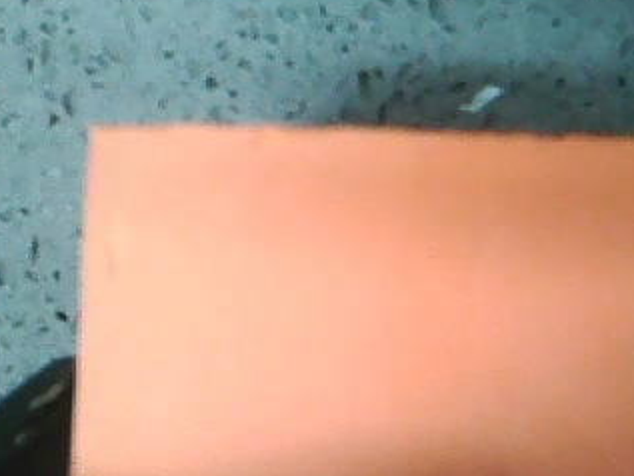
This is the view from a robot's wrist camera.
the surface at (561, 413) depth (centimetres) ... 8.0
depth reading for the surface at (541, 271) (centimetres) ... 8.1
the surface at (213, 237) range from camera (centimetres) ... 8.5
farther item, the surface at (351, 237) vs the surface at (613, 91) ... surface at (613, 91)
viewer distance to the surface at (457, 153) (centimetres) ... 8.2
